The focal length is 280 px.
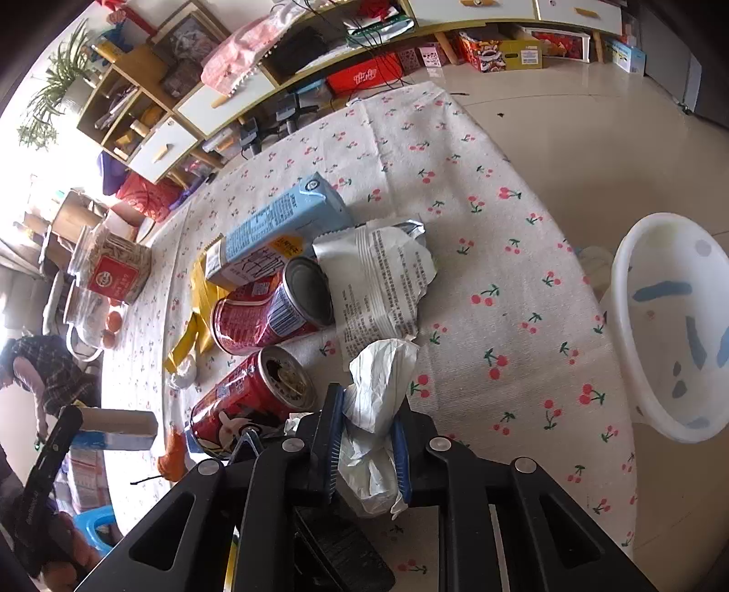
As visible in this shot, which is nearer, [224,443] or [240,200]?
[224,443]

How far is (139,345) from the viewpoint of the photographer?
31.2cm

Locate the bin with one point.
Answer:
(675, 332)

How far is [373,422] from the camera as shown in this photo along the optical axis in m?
0.103

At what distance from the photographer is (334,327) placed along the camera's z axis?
7.58 inches

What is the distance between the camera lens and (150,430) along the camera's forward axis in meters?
0.164

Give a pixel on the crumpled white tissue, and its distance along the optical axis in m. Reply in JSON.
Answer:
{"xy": [378, 401], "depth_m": 0.105}

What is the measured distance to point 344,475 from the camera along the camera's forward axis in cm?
11.1

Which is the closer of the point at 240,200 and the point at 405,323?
the point at 405,323

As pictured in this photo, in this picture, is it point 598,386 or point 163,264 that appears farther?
point 163,264

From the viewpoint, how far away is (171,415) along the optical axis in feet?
0.794

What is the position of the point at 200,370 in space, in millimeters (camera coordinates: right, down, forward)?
(-164, 50, 241)

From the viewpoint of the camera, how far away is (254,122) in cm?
80.9

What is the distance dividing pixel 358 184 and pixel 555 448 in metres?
0.244

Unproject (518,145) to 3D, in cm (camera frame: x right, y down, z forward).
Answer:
(37.4, -43.3, 51.6)

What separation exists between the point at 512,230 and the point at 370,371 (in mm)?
140

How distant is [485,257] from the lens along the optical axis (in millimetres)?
166

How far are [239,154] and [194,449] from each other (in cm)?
124.6

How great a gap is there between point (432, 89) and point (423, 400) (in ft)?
1.085
